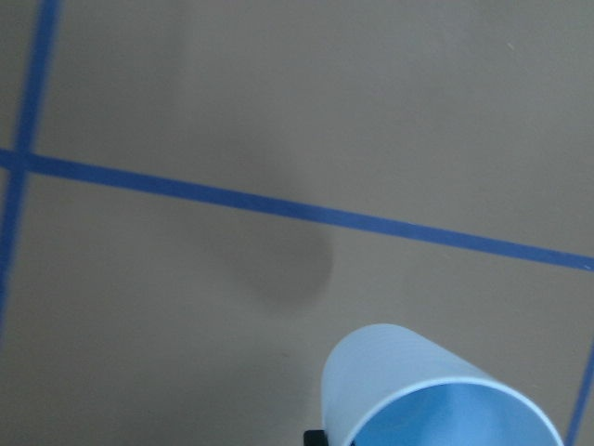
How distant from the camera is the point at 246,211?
25.6 cm

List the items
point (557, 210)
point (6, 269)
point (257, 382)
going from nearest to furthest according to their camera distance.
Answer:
point (6, 269) < point (257, 382) < point (557, 210)

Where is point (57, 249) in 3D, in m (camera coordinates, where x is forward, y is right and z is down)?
(0.238, -0.132, 0.014)

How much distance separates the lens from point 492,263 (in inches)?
11.56

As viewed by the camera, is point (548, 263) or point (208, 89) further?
point (548, 263)

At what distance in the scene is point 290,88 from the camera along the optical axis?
252 mm

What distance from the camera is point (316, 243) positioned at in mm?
267

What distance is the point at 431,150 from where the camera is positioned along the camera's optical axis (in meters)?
0.27

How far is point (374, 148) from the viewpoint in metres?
0.27

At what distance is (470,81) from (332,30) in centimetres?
9.4

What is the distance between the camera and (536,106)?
285 mm

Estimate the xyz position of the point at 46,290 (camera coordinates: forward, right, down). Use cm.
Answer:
(23.9, -13.9, 3.6)

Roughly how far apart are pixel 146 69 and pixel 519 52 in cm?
23.2

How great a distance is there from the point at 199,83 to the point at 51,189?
9.9cm

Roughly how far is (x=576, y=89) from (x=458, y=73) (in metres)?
0.09

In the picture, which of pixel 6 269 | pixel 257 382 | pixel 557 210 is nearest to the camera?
pixel 6 269

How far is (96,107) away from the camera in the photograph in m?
0.23

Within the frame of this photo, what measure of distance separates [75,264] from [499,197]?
0.875 ft

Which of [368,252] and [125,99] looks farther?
[368,252]

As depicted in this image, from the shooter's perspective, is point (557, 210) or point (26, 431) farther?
point (557, 210)

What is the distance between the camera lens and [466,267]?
29.0 cm

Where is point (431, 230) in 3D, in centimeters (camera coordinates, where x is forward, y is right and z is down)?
(28.1, 8.8, 0.4)

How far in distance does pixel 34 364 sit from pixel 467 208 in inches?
10.97
